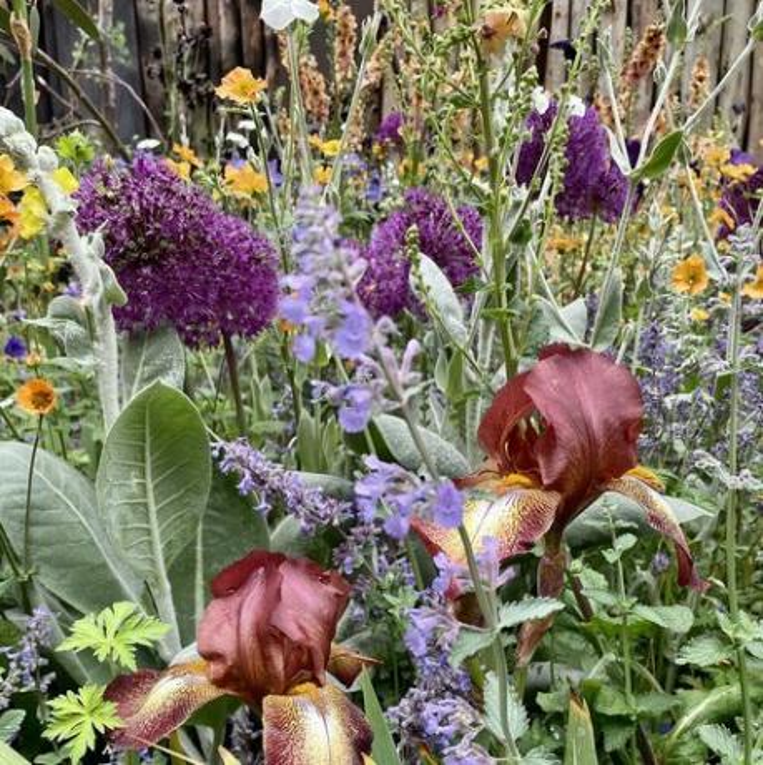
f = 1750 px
Of the pair the flower petal near (584, 421) and the allium globe near (178, 253), the one farther out is the allium globe.
The estimated width of the bearded iris flower near (559, 466) is 13 centimetres.
In the real world, the longest dimension of the allium globe near (178, 253) is about 14 centimetres.
The real-world distance between the iris petal near (496, 524) and the allium globe near (178, 253) is approximately 33 centimetres.
The length of the flower petal near (584, 421) is about 7 centimetres.
